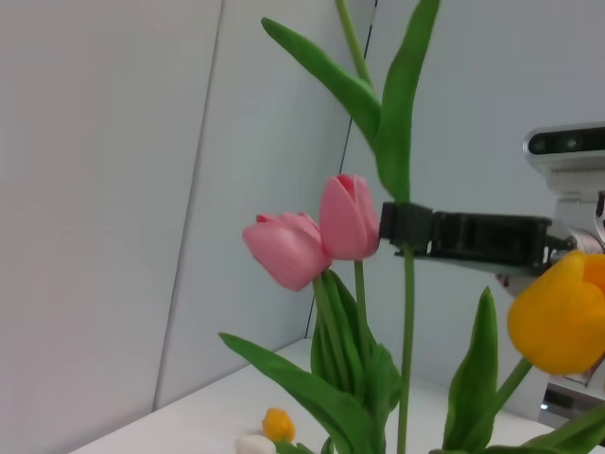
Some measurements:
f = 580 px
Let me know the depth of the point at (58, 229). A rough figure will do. The depth is 49 centimeters.
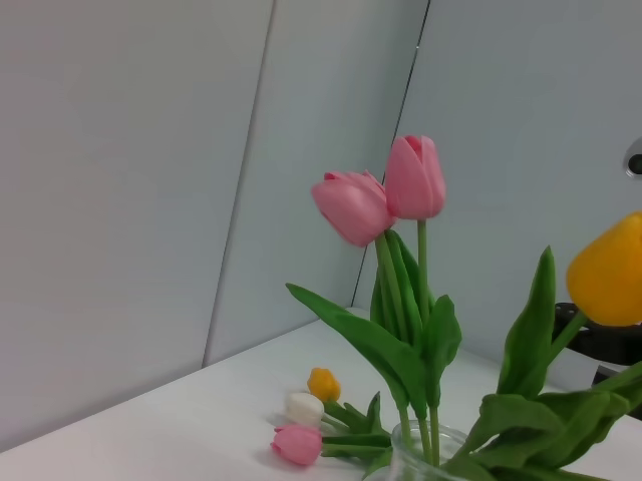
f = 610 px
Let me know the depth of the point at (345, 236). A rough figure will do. The depth is 33 centimeters.
